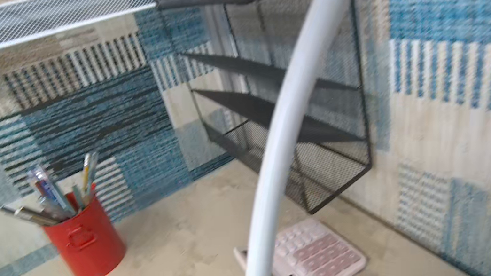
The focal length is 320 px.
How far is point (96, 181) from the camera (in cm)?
68.2
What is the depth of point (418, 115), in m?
0.38
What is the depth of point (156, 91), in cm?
68.9
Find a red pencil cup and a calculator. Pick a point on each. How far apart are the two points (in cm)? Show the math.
Red pencil cup: pixel (86, 239), depth ≈ 50.3 cm
Calculator: pixel (314, 258), depth ≈ 43.0 cm
Offset in the image plane ≈ 34.9 cm
Depth offset = 50.3 - 43.0 = 7.3 cm
Distance = sqrt(offset in the image plane^2 + depth offset^2) = sqrt(34.9^2 + 7.3^2) = 35.7 cm
